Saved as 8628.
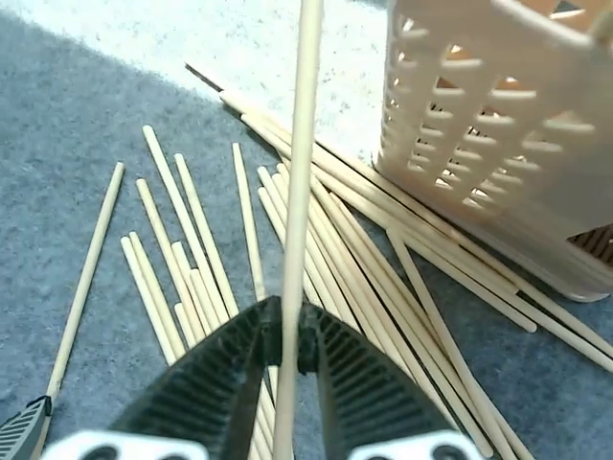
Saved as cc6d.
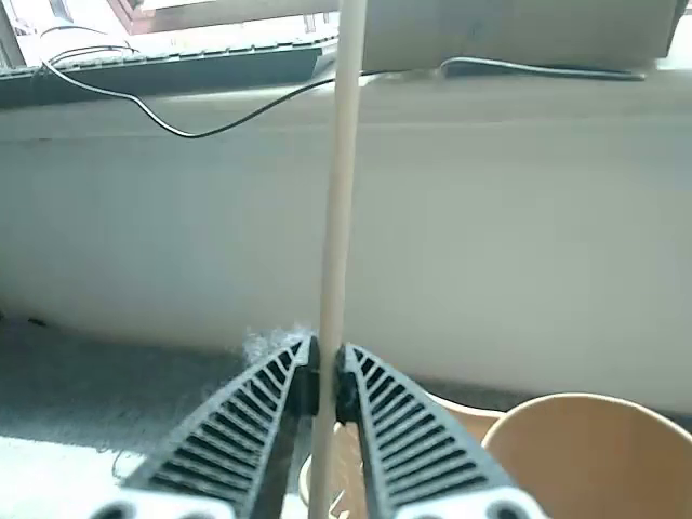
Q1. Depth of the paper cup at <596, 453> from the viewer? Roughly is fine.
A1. 18 cm

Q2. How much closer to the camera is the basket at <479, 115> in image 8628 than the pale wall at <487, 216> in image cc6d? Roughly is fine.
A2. 22 cm

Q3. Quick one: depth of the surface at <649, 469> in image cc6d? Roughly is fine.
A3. 17 cm

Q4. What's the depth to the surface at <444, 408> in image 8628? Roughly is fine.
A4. 22 cm

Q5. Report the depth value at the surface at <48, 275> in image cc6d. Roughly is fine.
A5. 57 cm

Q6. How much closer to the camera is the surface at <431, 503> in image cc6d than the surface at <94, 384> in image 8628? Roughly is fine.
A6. 16 cm

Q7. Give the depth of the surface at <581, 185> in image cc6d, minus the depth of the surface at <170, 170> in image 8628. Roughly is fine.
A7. 7 cm

